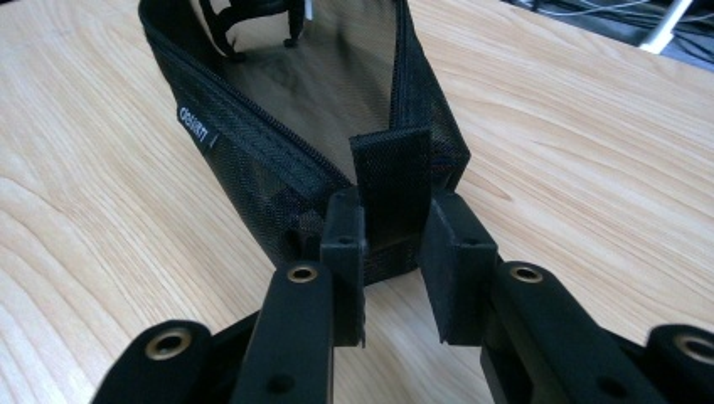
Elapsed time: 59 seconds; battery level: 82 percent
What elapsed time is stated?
59 seconds
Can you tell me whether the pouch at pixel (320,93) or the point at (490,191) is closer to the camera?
The point at (490,191)
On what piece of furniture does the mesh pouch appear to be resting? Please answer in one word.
Table
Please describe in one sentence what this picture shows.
A black two-jawed gripper is positioned at the end of an open black mesh pouch that rests on a light wood-grain surface.
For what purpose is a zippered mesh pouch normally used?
Storing and carrying small items
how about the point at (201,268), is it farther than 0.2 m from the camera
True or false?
False
